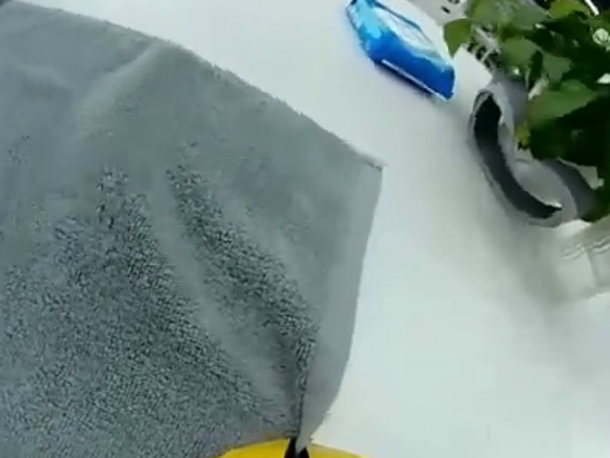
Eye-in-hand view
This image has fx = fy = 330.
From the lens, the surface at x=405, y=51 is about 29.3 centimetres away.
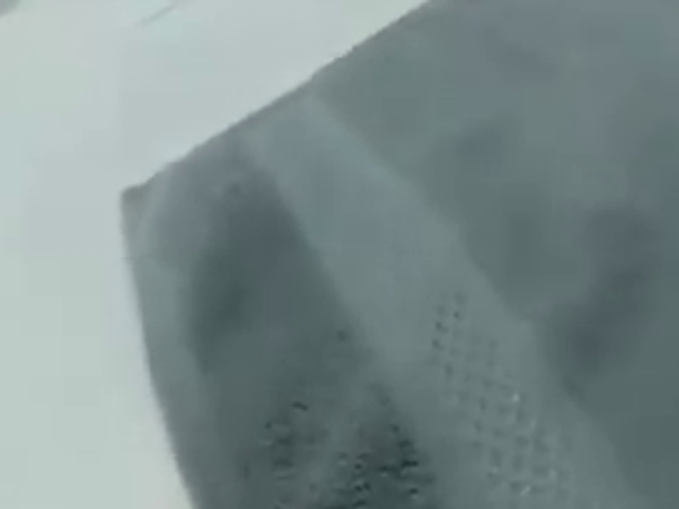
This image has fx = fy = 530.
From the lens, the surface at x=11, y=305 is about 21.1 centimetres away.
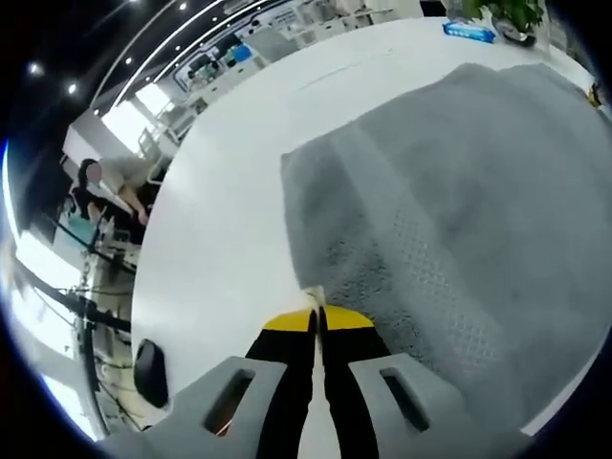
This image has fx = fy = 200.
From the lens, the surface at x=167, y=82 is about 366.3 centimetres away.
